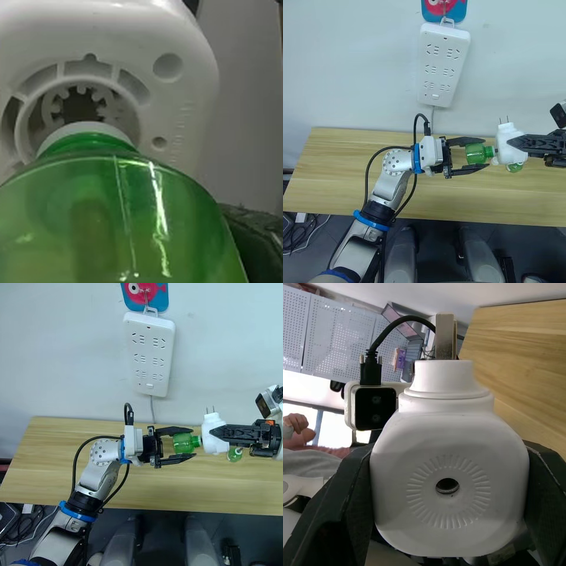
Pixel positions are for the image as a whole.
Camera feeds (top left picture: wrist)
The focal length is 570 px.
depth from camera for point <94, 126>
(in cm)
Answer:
10.9 centimeters
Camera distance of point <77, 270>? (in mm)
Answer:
68 millimeters
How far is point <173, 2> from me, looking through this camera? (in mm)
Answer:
118 millimeters
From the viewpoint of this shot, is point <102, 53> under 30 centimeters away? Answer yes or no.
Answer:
yes
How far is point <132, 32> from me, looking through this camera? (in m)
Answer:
0.110 meters
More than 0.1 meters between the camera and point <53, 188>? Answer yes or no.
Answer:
no
